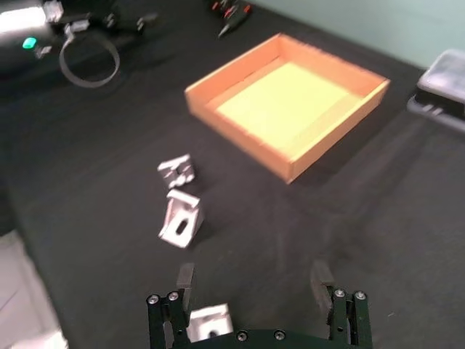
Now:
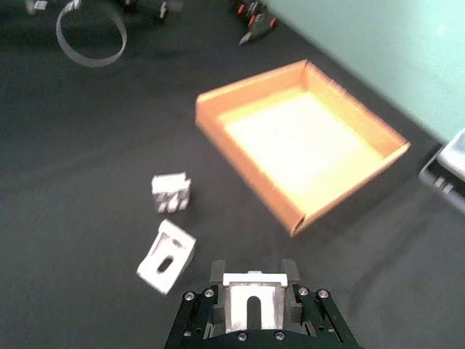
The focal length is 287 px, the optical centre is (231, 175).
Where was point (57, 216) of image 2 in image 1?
[91, 208]
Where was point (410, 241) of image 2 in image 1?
[405, 167]
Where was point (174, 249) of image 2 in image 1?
[187, 213]
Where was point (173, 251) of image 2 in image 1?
[187, 215]
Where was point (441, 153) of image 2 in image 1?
[421, 79]
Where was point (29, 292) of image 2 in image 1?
[81, 266]
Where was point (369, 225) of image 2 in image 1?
[362, 161]
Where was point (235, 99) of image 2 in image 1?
[221, 82]
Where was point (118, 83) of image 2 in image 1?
[122, 97]
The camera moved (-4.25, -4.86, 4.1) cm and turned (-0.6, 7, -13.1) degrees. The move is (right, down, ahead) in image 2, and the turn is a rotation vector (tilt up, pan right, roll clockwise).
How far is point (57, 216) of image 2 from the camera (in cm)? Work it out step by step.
In image 1: (91, 208)
Lens distortion: small
With the camera's turn undone = (91, 208) rotated by (0.6, -7, 13.1) degrees = (41, 168)
Shift in y = 168 - 216 = -48 px
Pixels from centre = 168 - 175 = -7 px
Depth = (focal length · move down - pixels from centre · move ahead) / shift = (287 · (-4.86) - (-7) · 4.1) / (-48) = (-1394.82 - (-28.7)) / (-48) = -1366.12 / (-48) = 28.5 cm
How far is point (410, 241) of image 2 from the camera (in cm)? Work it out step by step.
In image 1: (405, 167)
Lens distortion: small
With the camera's turn undone = (405, 167) rotated by (0.6, -7, 13.1) degrees = (358, 198)
Shift in x = 358 - 410 = -52 px
Pixels from centre = 358 - 231 = 127 px
Depth = (focal length · move right - pixels from centre · move ahead) / shift = (287 · (-4.25) - 127 · 4.1) / (-52) = (-1219.75 - 520.7) / (-52) = -1740.45 / (-52) = 33.5 cm
